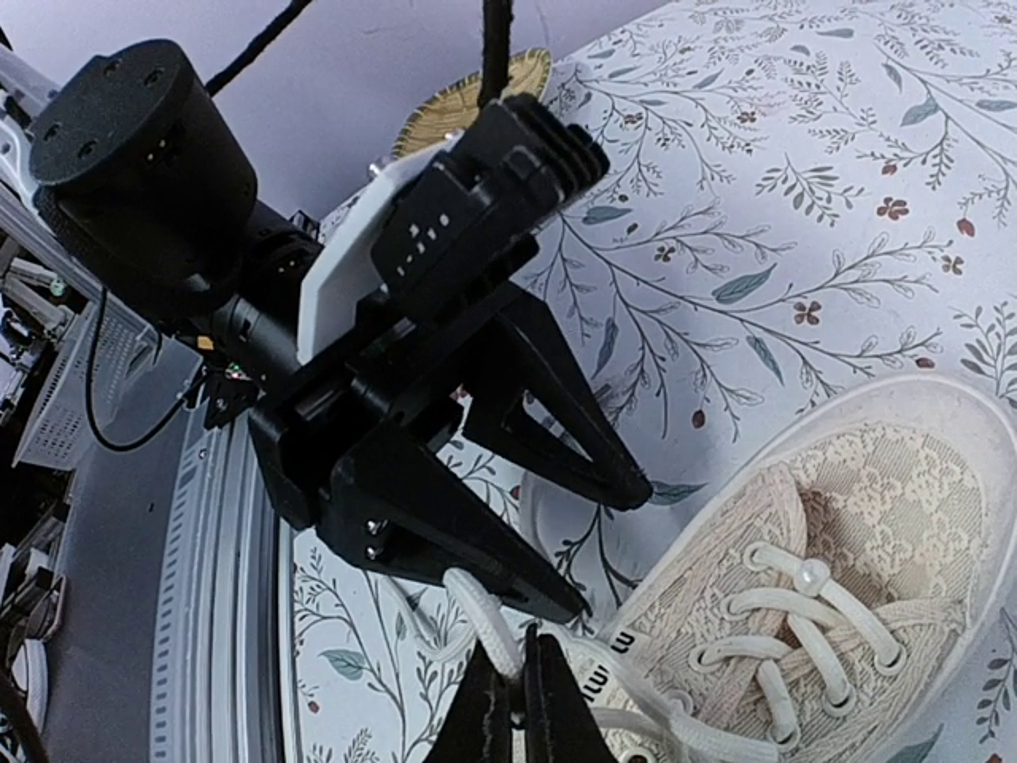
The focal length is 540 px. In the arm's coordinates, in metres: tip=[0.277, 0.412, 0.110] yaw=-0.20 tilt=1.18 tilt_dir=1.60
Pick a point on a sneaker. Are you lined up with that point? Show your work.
Sneaker: pixel (820, 603)
Spot straight below the gripper: (592, 673)
Error right in the picture ≈ 0.057 m
Error up in the picture ≈ 0.009 m
Picture right, in the arm's axes = (cos(yaw), sin(yaw)) = (cos(-0.20), sin(-0.20)) = (0.980, -0.199)
Picture up, in the arm's axes = (-sin(yaw), cos(yaw)) = (0.199, 0.980)
Move = error right · picture right + error up · picture up = 0.057 · (0.980, -0.199) + 0.009 · (0.199, 0.980) = (0.058, -0.003) m
New position = tip + move = (0.277, 0.412) + (0.058, -0.003) = (0.335, 0.409) m
Distance to move = √(0.058² + (-0.003)²) = 0.058 m
Lined up (within 0.02 m)? 0.058 ≥ 0.02, so no
